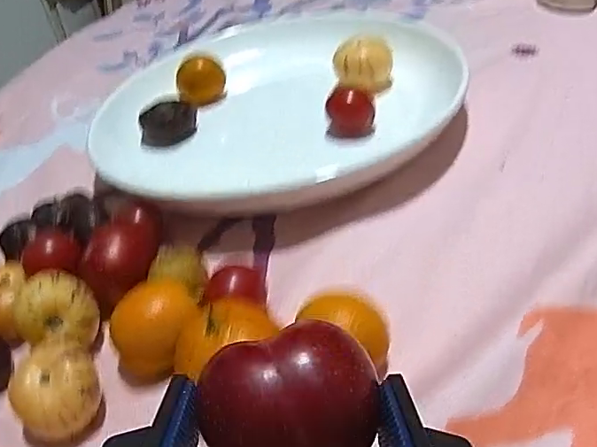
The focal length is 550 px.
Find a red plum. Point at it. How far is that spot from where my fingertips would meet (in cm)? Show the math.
Where the fingertips would meet: pixel (294, 402), depth: about 12.9 cm
Red plum: pixel (286, 404), depth: about 10.4 cm
Ahead = object depth - fingertip depth = 10.4 - 12.9 = -2.5 cm
Right of the fingertips: about -0.2 cm
Down from the fingertips: about -0.6 cm
Distance = sqrt(ahead^2 + right^2 + down^2) = sqrt((-2.5)^2 + (-0.2)^2 + (-0.6)^2) = 2.6 cm
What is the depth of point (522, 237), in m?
0.243
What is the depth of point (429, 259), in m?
0.247
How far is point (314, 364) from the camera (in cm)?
11.0
